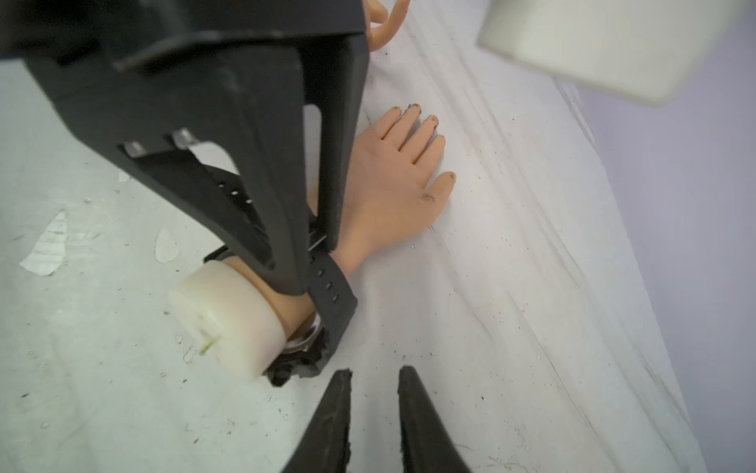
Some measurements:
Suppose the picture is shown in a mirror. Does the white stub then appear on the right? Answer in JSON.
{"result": "yes"}
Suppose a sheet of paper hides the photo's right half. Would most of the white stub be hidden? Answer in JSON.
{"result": "no"}
